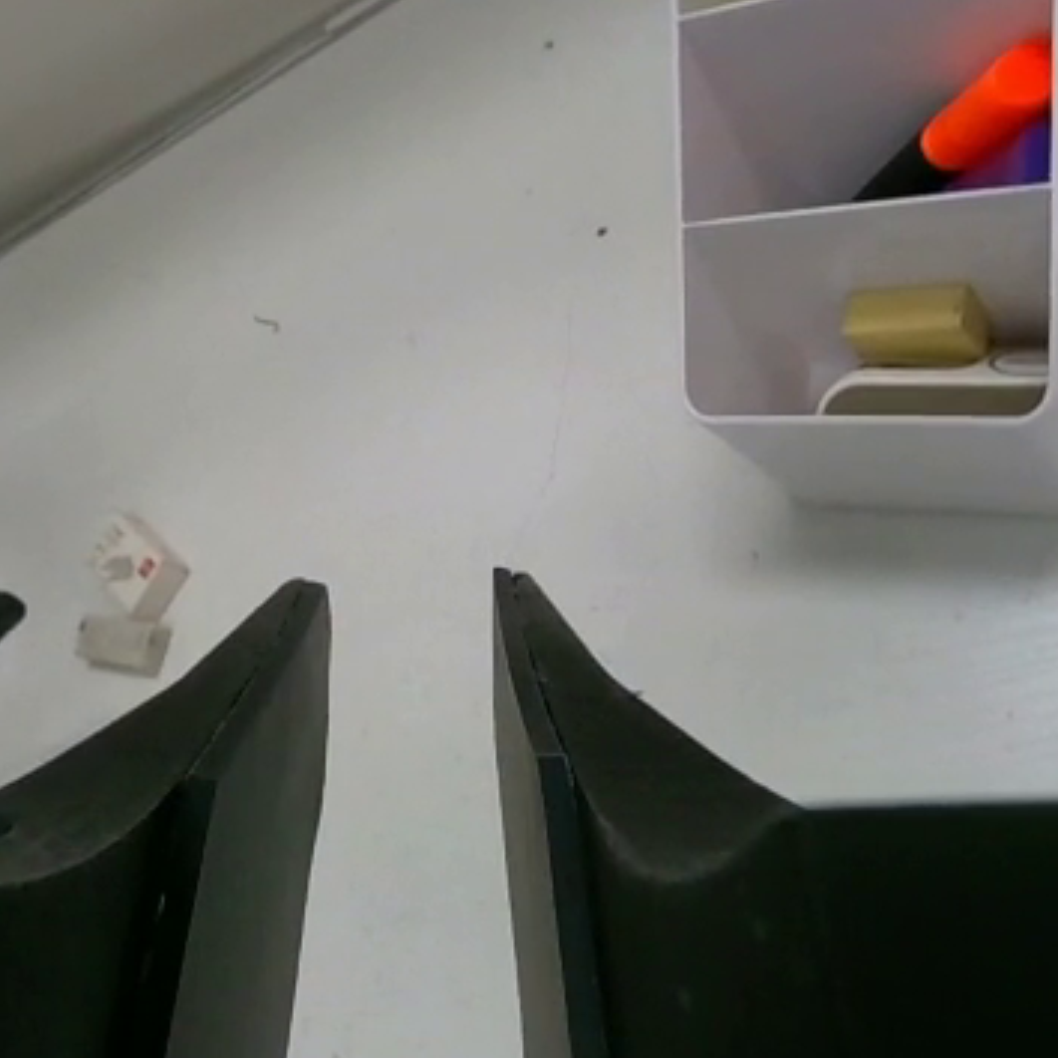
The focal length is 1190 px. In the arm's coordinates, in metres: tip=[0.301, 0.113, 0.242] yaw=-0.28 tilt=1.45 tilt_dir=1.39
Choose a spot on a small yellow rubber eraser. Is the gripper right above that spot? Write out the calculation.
Small yellow rubber eraser: pixel (913, 321)
Spot straight below the gripper: (966, 878)
Error right in the image: about 0.033 m, ignoring height (the point only appears left of the landing spot because of the viewpoint)
Error up in the image: about 0.126 m
Image right, in the arm's axes = (cos(yaw), sin(yaw)) = (cos(-0.28), sin(-0.28)) = (0.961, -0.276)
Image up, in the arm's axes = (-sin(yaw), cos(yaw)) = (0.276, 0.961)
Move = error right * image right + error up * image up = 0.033 * (0.961, -0.276) + 0.126 * (0.276, 0.961) = (0.066, 0.112) m
Goal = tip + move = (0.301, 0.113) + (0.066, 0.112) = (0.367, 0.225) m
Length of the move = sqrt(0.066^2 + 0.112^2) = 0.130 m
Lined up (within 0.02 m)? 0.130 >= 0.02, so no
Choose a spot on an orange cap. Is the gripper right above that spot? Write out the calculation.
Orange cap: pixel (1005, 97)
Spot straight below the gripper: (966, 878)
Error right in the image: about 0.074 m
Error up in the image: about 0.153 m
Image right, in the arm's axes = (cos(yaw), sin(yaw)) = (cos(-0.28), sin(-0.28)) = (0.961, -0.276)
Image up, in the arm's axes = (-sin(yaw), cos(yaw)) = (0.276, 0.961)
Move = error right * image right + error up * image up = 0.074 * (0.961, -0.276) + 0.153 * (0.276, 0.961) = (0.113, 0.127) m
Goal = tip + move = (0.301, 0.113) + (0.113, 0.127) = (0.414, 0.240) m
Length of the move = sqrt(0.113^2 + 0.127^2) = 0.170 m
Lined up (within 0.02 m)? 0.170 >= 0.02, so no
